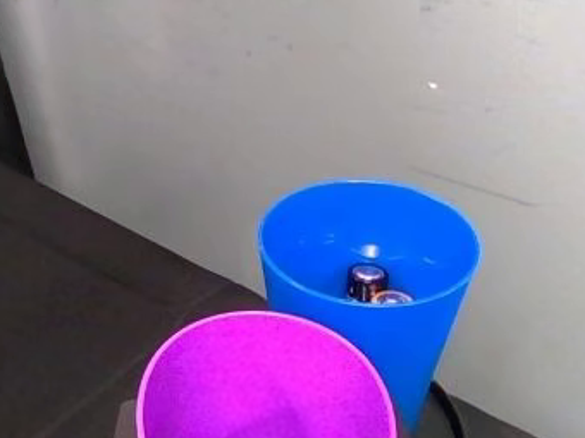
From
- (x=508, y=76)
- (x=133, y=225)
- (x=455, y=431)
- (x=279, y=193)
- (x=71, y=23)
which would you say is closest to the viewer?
(x=455, y=431)

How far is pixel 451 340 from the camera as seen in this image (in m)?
0.77

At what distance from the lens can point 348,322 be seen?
0.18 m

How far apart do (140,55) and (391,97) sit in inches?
13.65

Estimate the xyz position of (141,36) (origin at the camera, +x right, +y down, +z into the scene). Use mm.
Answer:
(-188, -228, 823)

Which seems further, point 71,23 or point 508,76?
point 71,23

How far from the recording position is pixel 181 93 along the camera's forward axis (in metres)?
0.83

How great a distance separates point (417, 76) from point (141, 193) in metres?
0.48

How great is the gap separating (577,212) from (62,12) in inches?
26.67

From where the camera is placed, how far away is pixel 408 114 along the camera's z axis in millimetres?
666

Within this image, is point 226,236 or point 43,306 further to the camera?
point 226,236

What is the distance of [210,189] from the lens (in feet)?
2.89

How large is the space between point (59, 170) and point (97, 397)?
0.78m

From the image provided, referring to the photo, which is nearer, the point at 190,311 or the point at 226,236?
the point at 190,311

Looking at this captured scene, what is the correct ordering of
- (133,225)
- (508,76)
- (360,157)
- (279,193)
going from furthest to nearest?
1. (133,225)
2. (279,193)
3. (360,157)
4. (508,76)

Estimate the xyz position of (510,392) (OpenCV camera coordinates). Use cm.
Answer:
(23.0, 18.6, 76.1)

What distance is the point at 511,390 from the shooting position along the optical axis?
76.0 cm

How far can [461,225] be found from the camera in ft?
0.69

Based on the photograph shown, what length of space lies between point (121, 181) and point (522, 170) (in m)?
0.58

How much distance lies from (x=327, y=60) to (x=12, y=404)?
462 millimetres

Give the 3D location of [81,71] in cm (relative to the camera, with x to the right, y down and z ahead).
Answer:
(-29.7, -20.9, 92.2)

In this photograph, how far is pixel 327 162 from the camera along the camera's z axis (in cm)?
75.1

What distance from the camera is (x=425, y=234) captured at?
0.23 metres
